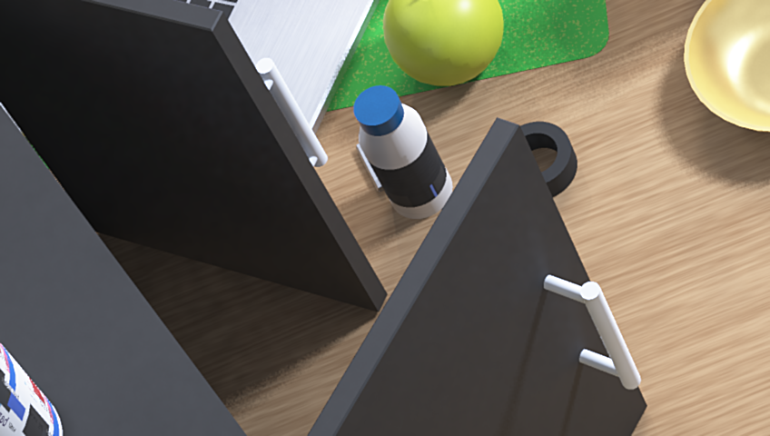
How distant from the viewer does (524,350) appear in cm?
154.7

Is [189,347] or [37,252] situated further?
[189,347]

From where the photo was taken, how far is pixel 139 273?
188.8 cm

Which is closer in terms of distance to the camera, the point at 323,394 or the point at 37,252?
the point at 37,252

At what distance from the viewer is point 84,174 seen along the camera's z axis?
1.826m

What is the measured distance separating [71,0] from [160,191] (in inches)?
9.05

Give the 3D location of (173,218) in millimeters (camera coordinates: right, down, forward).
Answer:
(-138, 0, 1825)

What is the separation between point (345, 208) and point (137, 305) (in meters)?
0.418

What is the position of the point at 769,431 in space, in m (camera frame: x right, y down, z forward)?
(0.233, 0.130, 1.693)

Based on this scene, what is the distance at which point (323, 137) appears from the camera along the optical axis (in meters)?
1.902

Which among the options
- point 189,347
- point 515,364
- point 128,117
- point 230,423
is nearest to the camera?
point 230,423

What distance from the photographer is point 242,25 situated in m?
1.956

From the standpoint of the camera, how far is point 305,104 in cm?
190.5

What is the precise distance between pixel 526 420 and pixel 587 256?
23.9 cm

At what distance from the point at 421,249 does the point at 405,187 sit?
38.2 centimetres

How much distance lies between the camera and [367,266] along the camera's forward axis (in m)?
1.783

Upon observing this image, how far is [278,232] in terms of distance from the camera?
176.7cm
